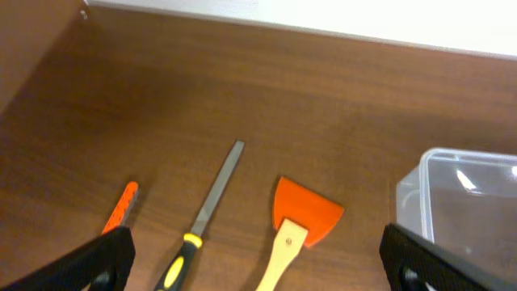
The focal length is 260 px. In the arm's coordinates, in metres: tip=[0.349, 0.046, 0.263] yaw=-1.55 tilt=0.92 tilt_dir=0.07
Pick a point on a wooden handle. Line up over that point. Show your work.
Wooden handle: at (292, 234)
Where the gripper would land: (269, 265)
Offset right in the picture ≈ 0.030 m
Offset up in the picture ≈ 0.036 m
Picture right, in the arm's axes = (cos(yaw), sin(yaw)) = (cos(-1.55), sin(-1.55)) = (0.021, -1.000)
Picture up, in the arm's axes = (-sin(yaw), cos(yaw)) = (1.000, 0.021)
Move = offset right * picture right + offset up * picture up = 0.030 * (0.021, -1.000) + 0.036 * (1.000, 0.021) = (0.037, -0.029) m
New position = tip + move = (0.349, 0.046) + (0.037, -0.029) = (0.386, 0.017) m
Length of the move = sqrt(0.037^2 + (-0.029)^2) = 0.047 m
Lined up before the move (within 0.02 m)? 0.047 >= 0.02, so no
